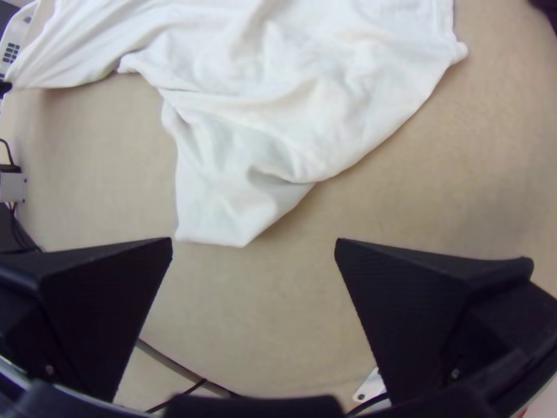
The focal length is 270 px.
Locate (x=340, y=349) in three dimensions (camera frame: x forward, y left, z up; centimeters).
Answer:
(21.7, -5.8, -13.1)

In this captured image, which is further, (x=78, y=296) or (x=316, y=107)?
(x=316, y=107)

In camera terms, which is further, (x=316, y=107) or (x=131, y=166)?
(x=131, y=166)

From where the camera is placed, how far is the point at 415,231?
0.194 metres

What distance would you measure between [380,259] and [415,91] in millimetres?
168

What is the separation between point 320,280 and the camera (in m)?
0.215

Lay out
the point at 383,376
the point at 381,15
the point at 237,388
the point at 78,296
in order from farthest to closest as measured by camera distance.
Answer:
the point at 237,388, the point at 381,15, the point at 383,376, the point at 78,296

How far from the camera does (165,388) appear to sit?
0.277 meters

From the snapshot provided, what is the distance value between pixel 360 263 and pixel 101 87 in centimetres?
34.1

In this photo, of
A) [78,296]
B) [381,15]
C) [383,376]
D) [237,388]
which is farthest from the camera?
[237,388]

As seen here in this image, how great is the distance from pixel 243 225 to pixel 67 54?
0.400 meters

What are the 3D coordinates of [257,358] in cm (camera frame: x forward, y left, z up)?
(23.7, 1.8, -15.2)

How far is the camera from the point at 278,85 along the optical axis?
201mm

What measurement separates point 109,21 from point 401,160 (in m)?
0.400

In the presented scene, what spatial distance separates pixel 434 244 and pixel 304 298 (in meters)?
0.118

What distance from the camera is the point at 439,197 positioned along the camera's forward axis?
186mm

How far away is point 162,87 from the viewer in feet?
0.691

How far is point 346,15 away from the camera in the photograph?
18.3 centimetres

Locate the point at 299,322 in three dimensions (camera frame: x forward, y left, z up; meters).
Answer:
(0.223, -0.020, -0.102)

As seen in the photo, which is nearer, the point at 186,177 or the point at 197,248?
the point at 186,177

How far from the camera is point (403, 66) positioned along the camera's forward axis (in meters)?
0.179

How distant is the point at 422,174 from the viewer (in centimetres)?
18.8

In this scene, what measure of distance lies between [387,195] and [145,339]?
30.9cm
